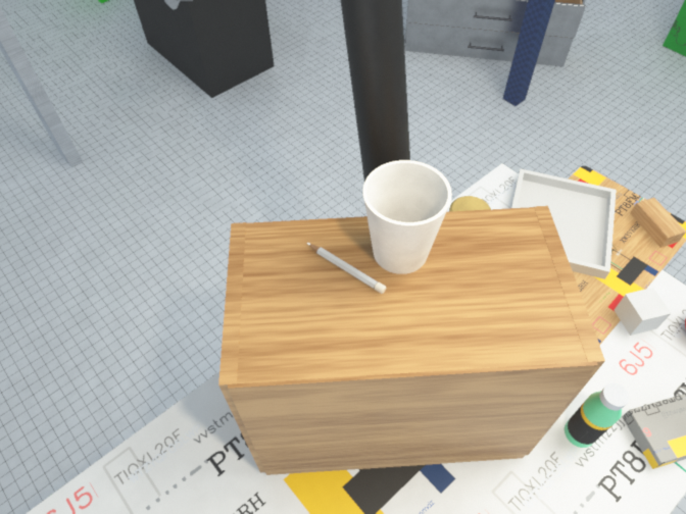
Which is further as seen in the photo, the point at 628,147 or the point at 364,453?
the point at 628,147

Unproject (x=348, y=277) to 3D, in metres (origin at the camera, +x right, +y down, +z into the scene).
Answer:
(0.006, 0.022, 0.595)

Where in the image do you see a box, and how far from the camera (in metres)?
(669,430), 0.760 metres

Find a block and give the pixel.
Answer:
[657,222]

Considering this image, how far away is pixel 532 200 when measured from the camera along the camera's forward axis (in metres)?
1.04

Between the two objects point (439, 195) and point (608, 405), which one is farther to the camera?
point (608, 405)

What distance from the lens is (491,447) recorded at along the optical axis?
0.72 metres

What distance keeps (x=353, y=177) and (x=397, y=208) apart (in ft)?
5.43

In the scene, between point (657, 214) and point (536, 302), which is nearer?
point (536, 302)

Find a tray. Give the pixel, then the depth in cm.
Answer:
[574, 217], 101.5 cm

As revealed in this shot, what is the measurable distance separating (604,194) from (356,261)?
2.122ft

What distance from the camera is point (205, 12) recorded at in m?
2.25

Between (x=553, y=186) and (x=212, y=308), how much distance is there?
3.988 ft

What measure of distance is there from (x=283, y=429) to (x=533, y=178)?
70.3cm

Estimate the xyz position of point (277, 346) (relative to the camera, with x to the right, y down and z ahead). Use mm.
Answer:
(-64, 88, 548)

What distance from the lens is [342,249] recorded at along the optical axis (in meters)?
0.62

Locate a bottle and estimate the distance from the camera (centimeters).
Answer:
(596, 415), 70.0 centimeters

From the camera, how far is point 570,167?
2.25m

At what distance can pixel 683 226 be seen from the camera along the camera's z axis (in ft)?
3.29

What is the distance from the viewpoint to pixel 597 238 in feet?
3.24

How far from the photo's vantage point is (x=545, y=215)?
641mm
